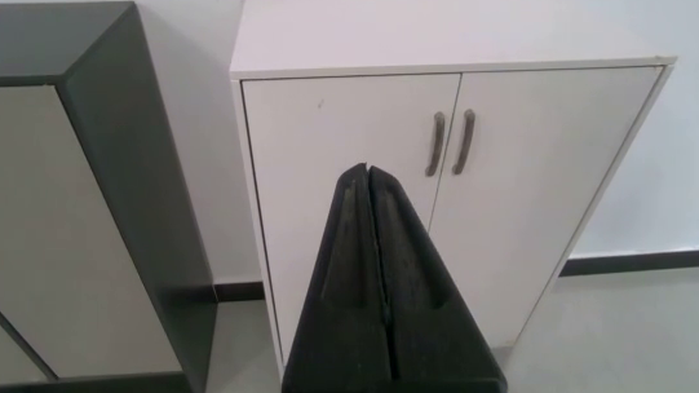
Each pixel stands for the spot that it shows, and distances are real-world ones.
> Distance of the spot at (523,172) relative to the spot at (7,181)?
663 mm
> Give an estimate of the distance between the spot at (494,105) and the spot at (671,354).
945 mm
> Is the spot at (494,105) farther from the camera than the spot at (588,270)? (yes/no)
No
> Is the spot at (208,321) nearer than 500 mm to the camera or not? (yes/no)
No
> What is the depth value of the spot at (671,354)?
1057 mm
